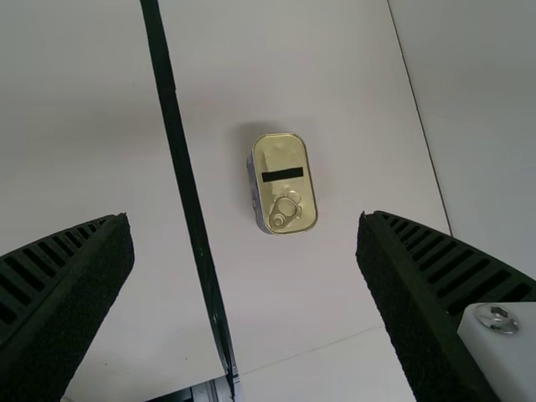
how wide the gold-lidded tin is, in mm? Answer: 60 millimetres
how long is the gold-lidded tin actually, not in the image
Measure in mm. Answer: 99 millimetres
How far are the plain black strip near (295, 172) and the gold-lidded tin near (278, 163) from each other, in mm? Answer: 19 millimetres
